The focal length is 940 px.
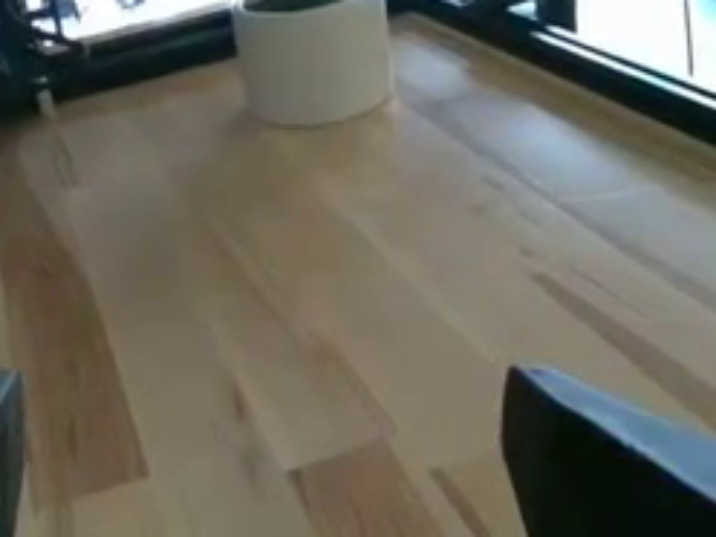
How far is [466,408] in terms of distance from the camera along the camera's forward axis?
35.2 centimetres

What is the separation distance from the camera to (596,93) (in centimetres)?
59.1

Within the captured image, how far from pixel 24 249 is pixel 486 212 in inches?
9.61

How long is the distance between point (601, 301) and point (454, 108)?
0.756ft

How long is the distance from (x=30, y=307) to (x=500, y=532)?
25.3cm

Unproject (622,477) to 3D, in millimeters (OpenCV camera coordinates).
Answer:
(23, 18, 88)

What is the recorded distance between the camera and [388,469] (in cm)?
32.8

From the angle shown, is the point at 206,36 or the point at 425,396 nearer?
the point at 425,396

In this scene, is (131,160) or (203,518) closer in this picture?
(203,518)

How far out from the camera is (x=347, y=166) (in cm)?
54.1

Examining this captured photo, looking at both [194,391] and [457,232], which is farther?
[457,232]

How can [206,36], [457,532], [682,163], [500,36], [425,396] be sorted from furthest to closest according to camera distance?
[206,36] → [500,36] → [682,163] → [425,396] → [457,532]

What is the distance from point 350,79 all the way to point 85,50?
26.4cm

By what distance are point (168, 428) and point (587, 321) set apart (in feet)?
0.556

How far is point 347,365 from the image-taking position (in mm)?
380

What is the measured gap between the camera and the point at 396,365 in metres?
0.378

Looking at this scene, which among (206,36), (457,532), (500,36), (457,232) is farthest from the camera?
(206,36)

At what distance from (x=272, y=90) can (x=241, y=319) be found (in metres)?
0.228

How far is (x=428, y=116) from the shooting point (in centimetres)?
59.1

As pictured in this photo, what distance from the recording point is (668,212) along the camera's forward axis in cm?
46.1

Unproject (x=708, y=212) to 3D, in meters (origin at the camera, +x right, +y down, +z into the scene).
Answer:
(0.154, -0.026, 0.456)

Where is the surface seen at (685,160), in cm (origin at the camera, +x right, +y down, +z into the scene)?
(15.9, -5.4, 50.2)

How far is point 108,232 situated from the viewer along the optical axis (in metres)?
0.504
